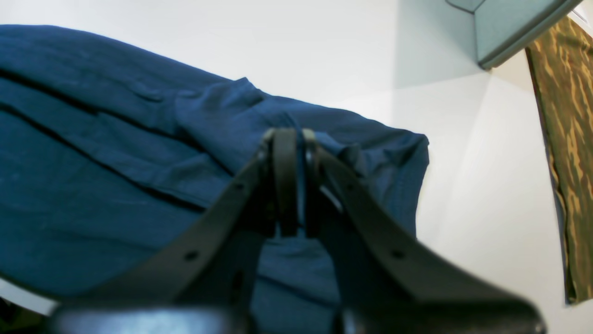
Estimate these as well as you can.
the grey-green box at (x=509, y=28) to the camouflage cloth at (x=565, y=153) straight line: 7.9 in
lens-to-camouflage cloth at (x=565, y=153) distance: 14.3 in
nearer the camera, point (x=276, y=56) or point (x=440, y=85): point (x=276, y=56)
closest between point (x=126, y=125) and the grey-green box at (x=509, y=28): point (x=126, y=125)
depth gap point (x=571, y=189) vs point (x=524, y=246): 1.8 in
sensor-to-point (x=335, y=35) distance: 12.7 in
